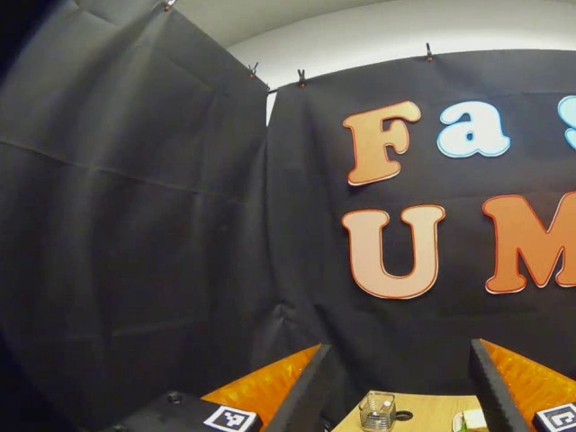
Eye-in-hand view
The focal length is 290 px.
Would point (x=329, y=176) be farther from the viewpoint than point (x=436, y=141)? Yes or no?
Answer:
yes
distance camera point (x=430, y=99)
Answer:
783 mm
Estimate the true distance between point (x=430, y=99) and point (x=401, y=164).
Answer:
280 mm
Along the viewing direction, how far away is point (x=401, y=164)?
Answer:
804 mm
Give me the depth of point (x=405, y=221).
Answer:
766 mm
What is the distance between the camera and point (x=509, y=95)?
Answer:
624 mm
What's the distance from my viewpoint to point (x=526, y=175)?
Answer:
573 mm
